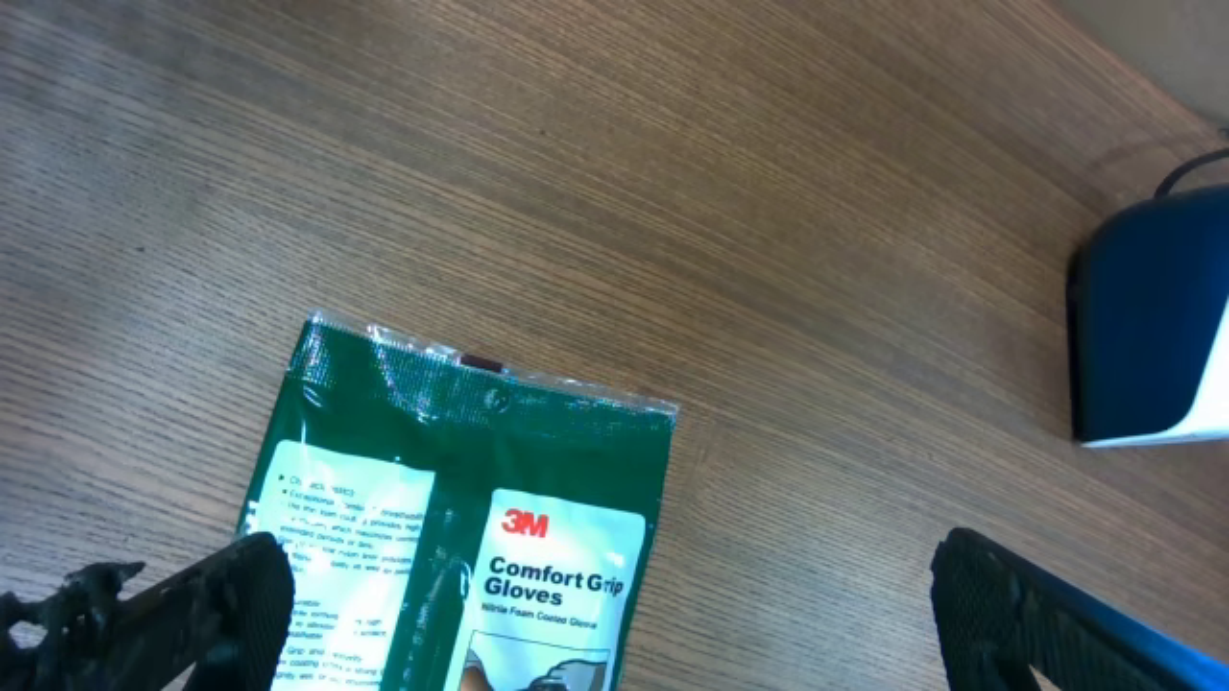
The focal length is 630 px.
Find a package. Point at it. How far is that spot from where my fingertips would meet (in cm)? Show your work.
Where the fingertips would meet: pixel (610, 567), depth ≈ 9.5 cm
Package: pixel (454, 492), depth ≈ 21.1 cm
Ahead = object depth − fingertip depth = 21.1 − 9.5 = 11.6 cm
Right of the fingertips ≈ -5.4 cm
Down from the fingertips ≈ 1.6 cm
Total distance = √(ahead² + right² + down²) = √(11.6² + (-5.4)² + 1.6²) = 12.9 cm
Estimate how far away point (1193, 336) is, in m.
0.26
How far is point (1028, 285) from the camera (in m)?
0.32
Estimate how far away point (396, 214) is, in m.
0.23
